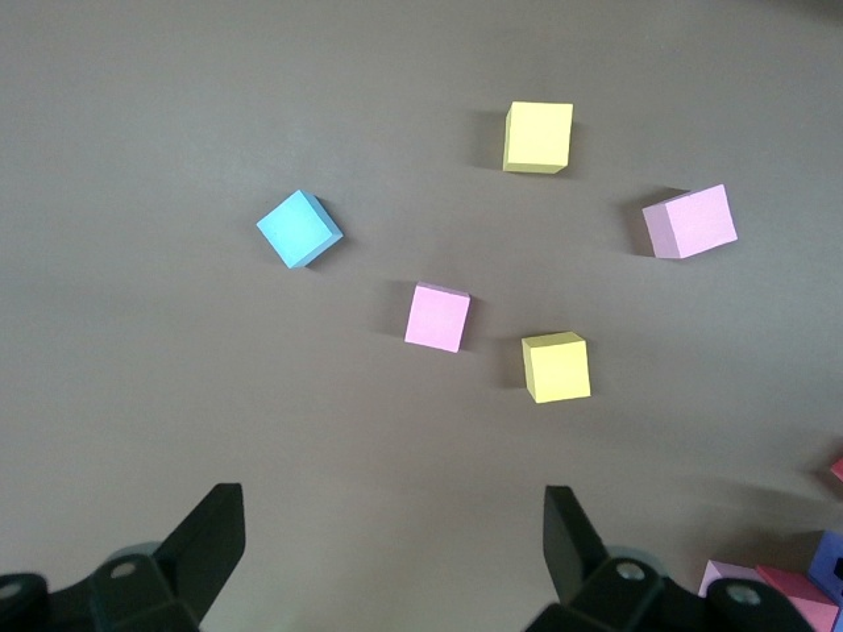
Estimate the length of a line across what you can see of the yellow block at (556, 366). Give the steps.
Actual size ≈ 6.5 cm
Edge pixels: (526, 371), (586, 363)
Apparent size = √((586 − 526)² + (371 − 363)²) = 61 px
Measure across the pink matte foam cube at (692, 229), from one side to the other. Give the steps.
Actual size ≈ 6.0 cm
Edge pixels: (683, 195), (698, 251)
Apparent size = √((698 − 683)² + (251 − 195)²) = 58 px
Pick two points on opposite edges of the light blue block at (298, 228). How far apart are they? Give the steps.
Actual size ≈ 6.6 cm
Edge pixels: (280, 204), (319, 254)
Apparent size = √((319 − 280)² + (254 − 204)²) = 63 px
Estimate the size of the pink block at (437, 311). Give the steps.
Actual size ≈ 6.4 cm
Edge pixels: (430, 347), (443, 289)
Apparent size = √((443 − 430)² + (347 − 289)²) = 59 px
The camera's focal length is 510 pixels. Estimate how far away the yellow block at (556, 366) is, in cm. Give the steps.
Depth = focal length × actual size ÷ apparent size = 510 × 6.5 ÷ 61 = 54.3 cm
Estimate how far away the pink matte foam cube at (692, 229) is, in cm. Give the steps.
Depth = focal length × actual size ÷ apparent size = 510 × 6.0 ÷ 58 = 52.8 cm
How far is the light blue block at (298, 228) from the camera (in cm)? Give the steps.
Depth = focal length × actual size ÷ apparent size = 510 × 6.6 ÷ 63 = 53.4 cm
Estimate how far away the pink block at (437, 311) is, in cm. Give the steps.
Depth = focal length × actual size ÷ apparent size = 510 × 6.4 ÷ 59 = 55.3 cm
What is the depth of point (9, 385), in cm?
64.8
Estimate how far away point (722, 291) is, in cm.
59.4
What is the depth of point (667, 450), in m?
0.626
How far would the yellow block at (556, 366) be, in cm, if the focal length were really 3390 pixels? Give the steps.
Depth = focal length × actual size ÷ apparent size = 3390 × 6.5 ÷ 61 = 361.2 cm
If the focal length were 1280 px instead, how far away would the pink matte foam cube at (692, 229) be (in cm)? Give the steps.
Depth = focal length × actual size ÷ apparent size = 1280 × 6.0 ÷ 58 = 132.4 cm
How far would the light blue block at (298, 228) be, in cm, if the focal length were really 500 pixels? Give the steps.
Depth = focal length × actual size ÷ apparent size = 500 × 6.6 ÷ 63 = 52.4 cm
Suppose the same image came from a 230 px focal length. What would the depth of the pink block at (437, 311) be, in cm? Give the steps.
Depth = focal length × actual size ÷ apparent size = 230 × 6.4 ÷ 59 = 24.9 cm
